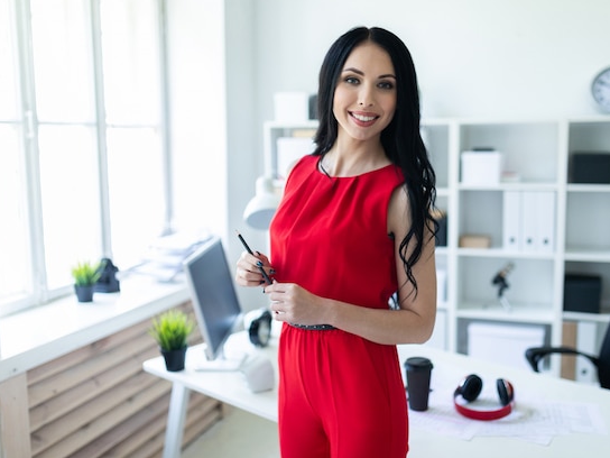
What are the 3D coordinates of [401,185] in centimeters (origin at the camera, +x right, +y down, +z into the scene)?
(22, -10, 142)

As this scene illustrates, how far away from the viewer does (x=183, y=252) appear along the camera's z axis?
3112 mm

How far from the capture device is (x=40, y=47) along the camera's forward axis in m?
2.63

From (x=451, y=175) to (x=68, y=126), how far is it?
186 centimetres

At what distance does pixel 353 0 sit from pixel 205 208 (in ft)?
4.71

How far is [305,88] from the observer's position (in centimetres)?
380

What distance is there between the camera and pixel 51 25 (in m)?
2.68

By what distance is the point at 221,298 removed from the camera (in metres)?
2.25

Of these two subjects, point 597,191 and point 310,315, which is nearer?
point 310,315

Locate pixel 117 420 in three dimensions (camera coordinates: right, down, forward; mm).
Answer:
(-751, 765, 2595)

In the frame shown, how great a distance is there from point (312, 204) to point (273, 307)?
0.83 feet

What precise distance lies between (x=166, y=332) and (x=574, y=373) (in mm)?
2223

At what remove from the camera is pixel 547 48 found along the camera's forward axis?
11.0 ft

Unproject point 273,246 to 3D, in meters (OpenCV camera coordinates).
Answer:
(-0.08, 0.04, 1.57)

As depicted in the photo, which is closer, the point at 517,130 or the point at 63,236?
the point at 63,236

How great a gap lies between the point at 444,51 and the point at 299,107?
851 mm

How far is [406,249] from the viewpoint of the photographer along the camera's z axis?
1.41 meters

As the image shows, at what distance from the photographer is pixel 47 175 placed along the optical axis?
2702 mm

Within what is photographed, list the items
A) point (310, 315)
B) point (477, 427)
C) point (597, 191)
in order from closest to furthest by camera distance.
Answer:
point (310, 315) → point (477, 427) → point (597, 191)

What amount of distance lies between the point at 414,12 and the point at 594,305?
1.83 meters

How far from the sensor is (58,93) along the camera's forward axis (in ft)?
8.99

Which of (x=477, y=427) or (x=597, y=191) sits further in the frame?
(x=597, y=191)

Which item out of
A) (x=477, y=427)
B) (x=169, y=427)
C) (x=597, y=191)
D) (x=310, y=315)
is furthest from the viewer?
(x=597, y=191)
